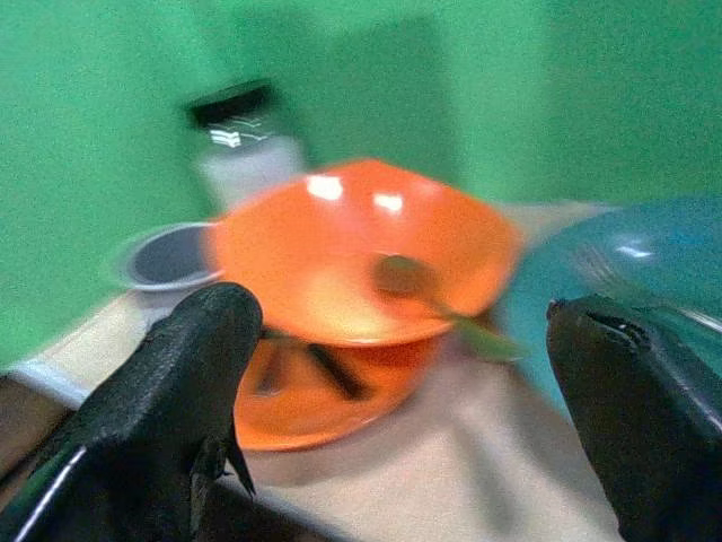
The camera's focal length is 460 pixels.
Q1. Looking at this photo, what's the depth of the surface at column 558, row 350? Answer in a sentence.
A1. Its depth is about 3.7 inches.

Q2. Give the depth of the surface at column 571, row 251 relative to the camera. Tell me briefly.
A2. About 11.7 inches from the camera.

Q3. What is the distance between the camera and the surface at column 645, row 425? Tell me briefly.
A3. Close to 2.7 inches.

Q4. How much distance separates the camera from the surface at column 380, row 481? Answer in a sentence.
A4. That's 9.0 inches.

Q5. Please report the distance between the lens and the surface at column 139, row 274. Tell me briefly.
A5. Depth: 11.6 inches.

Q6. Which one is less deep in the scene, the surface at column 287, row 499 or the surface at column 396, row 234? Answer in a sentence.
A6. The closer one is the surface at column 287, row 499.

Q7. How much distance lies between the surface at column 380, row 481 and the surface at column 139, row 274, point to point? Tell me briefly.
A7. About 7.7 inches, straight-line.

